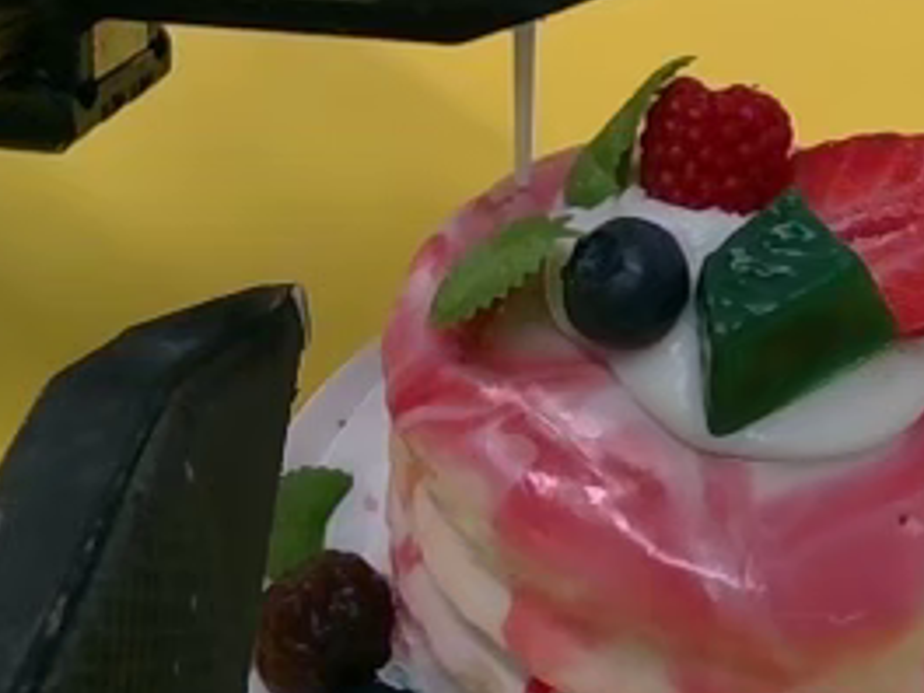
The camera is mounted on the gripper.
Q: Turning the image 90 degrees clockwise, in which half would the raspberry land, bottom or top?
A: Bottom.
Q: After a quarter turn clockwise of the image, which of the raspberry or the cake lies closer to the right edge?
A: The raspberry.
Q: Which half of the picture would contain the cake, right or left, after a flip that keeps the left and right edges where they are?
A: Right.
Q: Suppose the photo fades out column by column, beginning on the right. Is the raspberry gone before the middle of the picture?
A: Yes.
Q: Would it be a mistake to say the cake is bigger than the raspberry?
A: No.
